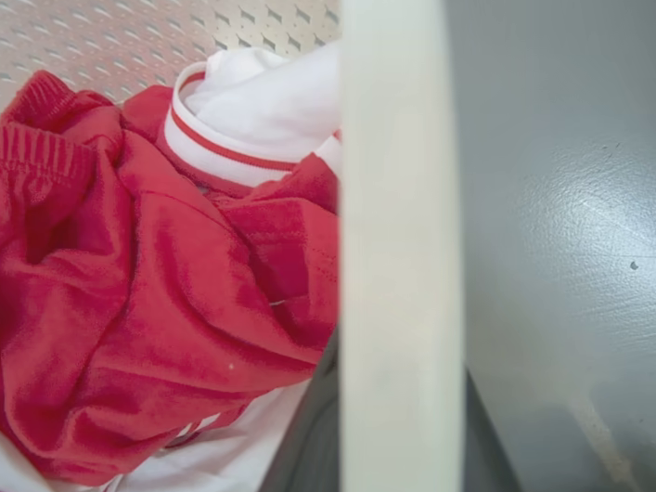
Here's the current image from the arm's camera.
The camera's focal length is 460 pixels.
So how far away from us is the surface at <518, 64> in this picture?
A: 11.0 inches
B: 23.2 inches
A

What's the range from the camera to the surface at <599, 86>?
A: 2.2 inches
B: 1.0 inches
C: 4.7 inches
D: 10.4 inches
D

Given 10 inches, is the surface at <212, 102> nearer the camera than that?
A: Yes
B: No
A

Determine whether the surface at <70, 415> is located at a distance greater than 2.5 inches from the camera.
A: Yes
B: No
A

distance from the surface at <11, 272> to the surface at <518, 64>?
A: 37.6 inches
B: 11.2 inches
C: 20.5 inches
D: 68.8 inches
B

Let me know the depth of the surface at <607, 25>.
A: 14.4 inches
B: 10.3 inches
B

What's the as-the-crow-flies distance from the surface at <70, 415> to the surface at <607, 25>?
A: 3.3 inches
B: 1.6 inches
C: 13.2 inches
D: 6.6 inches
C

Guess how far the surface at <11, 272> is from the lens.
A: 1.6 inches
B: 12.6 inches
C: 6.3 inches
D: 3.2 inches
C

